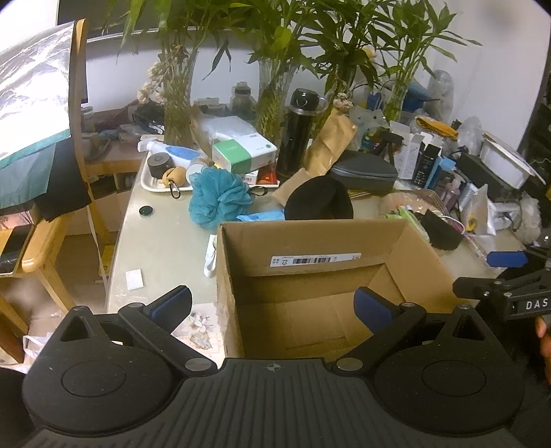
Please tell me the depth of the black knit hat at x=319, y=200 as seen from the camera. roughly 46 cm
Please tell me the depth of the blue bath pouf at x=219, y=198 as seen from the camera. roughly 45 cm
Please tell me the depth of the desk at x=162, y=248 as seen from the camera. roughly 44 cm
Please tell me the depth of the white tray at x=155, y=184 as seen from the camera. roughly 56 cm
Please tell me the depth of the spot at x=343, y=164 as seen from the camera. roughly 62 cm
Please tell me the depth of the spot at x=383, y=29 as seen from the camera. roughly 66 cm
